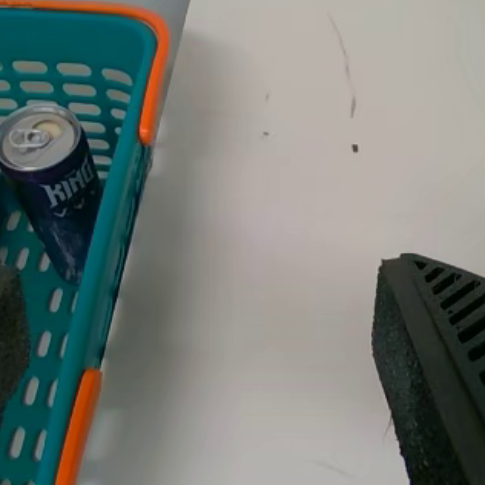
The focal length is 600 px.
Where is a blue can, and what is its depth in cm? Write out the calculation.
Pixel: (42, 145)
Edges: (24, 209), (96, 170)
Span in pixels = √((96 − 24)² + (209 − 170)²) = 82 px
True span ≈ 5.3 cm
Depth = focal length × true span ÷ span in pixels = 600 × 5.3 ÷ 82 = 38.8 cm
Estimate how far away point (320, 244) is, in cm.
34.7
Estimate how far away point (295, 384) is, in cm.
30.4
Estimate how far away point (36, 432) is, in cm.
42.9
